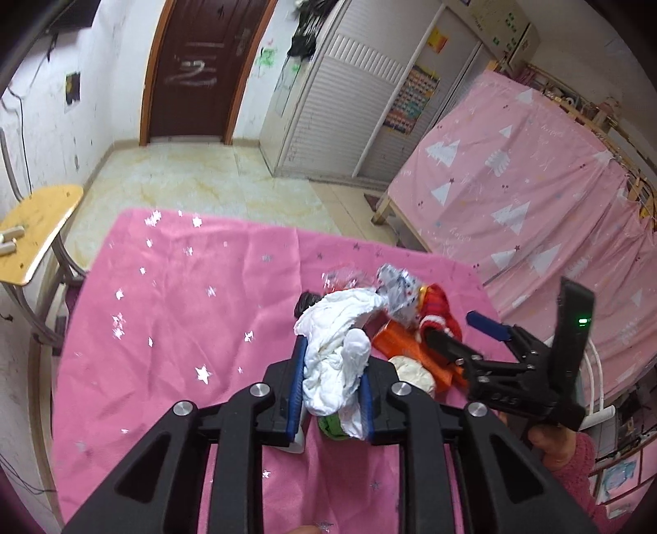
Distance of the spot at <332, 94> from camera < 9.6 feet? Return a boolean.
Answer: true
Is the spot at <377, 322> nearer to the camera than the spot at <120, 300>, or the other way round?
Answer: the spot at <120, 300>
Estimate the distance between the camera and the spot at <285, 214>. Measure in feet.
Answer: 5.2 feet
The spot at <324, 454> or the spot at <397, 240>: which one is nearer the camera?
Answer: the spot at <324, 454>
